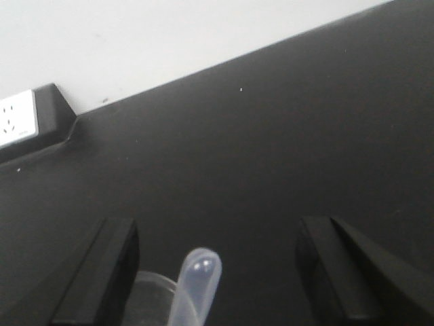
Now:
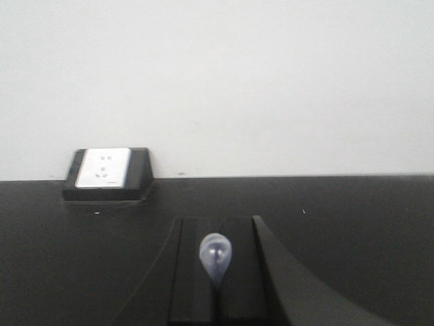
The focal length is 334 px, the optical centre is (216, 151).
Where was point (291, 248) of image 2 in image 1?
[235, 130]
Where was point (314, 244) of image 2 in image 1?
[257, 116]
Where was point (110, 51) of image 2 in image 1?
out of view
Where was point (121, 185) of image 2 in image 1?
[35, 132]
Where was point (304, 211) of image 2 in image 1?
[242, 90]
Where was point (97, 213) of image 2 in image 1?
[19, 170]
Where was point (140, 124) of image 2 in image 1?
[32, 56]
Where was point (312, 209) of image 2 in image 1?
[250, 86]
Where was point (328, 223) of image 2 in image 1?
[269, 93]
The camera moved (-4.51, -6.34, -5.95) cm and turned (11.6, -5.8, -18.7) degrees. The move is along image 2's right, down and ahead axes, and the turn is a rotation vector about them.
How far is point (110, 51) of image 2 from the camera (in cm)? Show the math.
In image 1: out of view, so can't triangulate
Estimated depth ≈ 60.8 cm
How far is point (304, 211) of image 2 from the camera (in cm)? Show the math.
In image 1: (242, 90)
Lens distortion: small
With the camera's turn undone = (242, 90) rotated by (-11.6, 5.8, 18.7) degrees = (283, 174)
Shift in y = 174 - 211 = -37 px
Pixels from centre = 174 - 151 = 23 px
Depth = (focal length * move down - pixels from centre * move ahead) / shift = (334 * (-6.34) - 23 * (-5.95)) / (-37) = (-2117.56 - (-136.85)) / (-37) = -1980.71 / (-37) = 53.5 cm
